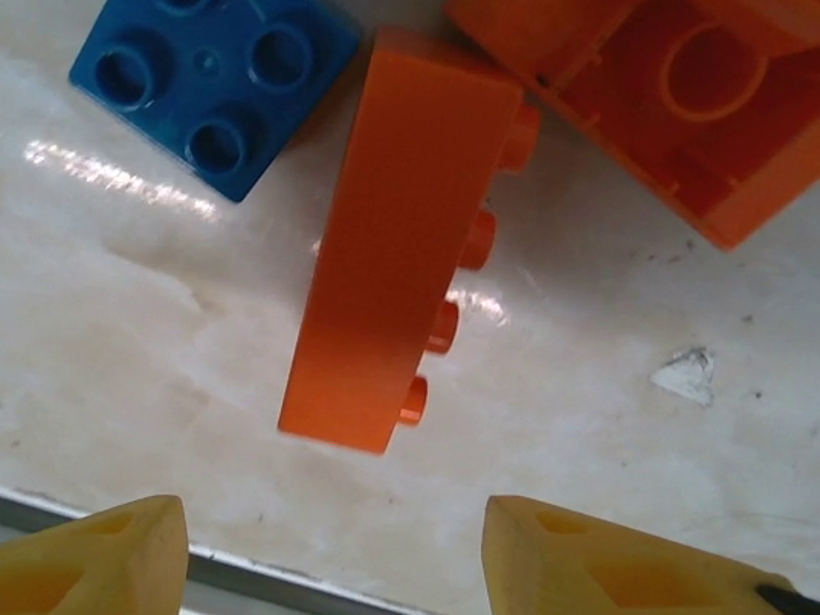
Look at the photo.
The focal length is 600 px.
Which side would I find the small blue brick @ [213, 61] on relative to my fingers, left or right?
left
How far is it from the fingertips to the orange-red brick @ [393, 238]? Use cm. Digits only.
4.5
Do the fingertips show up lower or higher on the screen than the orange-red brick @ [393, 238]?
lower
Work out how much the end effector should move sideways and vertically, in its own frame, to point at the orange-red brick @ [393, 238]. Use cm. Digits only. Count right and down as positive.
[0.8, -4.4]
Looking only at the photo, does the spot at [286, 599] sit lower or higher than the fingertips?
lower
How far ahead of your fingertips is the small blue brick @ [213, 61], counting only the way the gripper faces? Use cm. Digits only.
2.2
